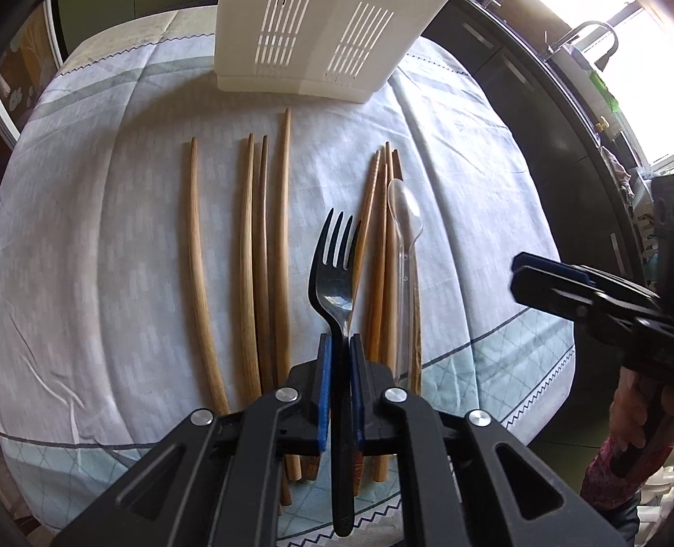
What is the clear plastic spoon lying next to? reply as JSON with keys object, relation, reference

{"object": "clear plastic spoon", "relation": "next to", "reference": "wooden chopsticks"}

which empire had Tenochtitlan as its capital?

the Aztec Empire

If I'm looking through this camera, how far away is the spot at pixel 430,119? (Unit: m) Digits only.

0.231

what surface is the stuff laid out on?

a table with a light patterned tablecloth

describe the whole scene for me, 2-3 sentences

A black two-jaw gripper reaches over a cloth-covered table with wooden chopsticks, a clear plastic spoon and a dark fork laid out on it. A whitish container with slotted sides stands at the far end of the table. On the right, a person's hand is holding another black device, with dark cabinets and a faucet behind it.

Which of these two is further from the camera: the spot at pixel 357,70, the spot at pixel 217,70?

spot at pixel 357,70

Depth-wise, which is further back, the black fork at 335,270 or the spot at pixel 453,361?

spot at pixel 453,361

